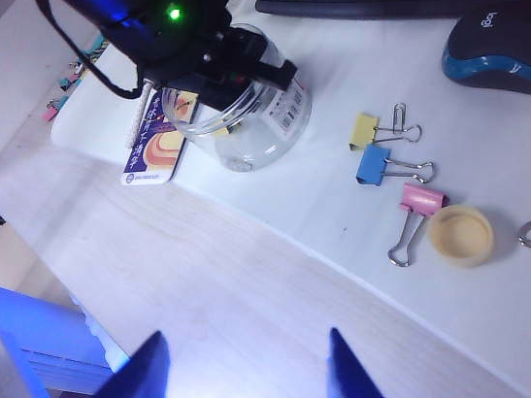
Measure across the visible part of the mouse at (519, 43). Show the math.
Actual span ~ 5.4 cm
Edge pixels: (519, 0), (519, 91)
Apparent span = 91 - 0 = 91 px
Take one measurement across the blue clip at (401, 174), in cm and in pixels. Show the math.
Actual span ~ 4.4 cm
Edge pixels: (360, 162), (426, 182)
Apparent span = sqrt((426 - 360)**2 + (182 - 162)**2) = 69 px
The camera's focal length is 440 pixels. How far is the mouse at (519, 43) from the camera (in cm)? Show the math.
Depth = focal length * actual span / apparent span = 440 * 5.4 / 91 = 26.1 cm
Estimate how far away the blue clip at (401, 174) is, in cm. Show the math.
Depth = focal length * actual span / apparent span = 440 * 4.4 / 69 = 28.1 cm
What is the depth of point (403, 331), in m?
0.297
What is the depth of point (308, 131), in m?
0.350
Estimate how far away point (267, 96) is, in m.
0.309
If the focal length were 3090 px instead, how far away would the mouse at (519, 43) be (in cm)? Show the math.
Depth = focal length * actual span / apparent span = 3090 * 5.4 / 91 = 183.4 cm
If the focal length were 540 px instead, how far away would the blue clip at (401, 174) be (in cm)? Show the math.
Depth = focal length * actual span / apparent span = 540 * 4.4 / 69 = 34.4 cm
